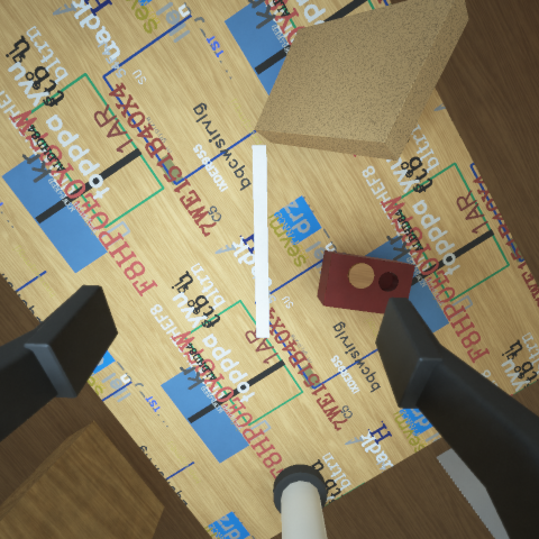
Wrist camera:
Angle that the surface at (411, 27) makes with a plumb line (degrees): 42
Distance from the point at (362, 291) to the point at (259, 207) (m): 0.190
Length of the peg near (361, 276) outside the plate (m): 0.006
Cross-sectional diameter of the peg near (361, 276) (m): 0.034
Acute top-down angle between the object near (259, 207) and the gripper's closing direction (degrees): 87
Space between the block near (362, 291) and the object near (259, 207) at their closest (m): 0.075
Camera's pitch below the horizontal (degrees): 82
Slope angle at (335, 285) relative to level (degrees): 0
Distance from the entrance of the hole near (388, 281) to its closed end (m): 0.019
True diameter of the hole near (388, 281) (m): 0.027
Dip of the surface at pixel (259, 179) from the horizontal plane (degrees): 1
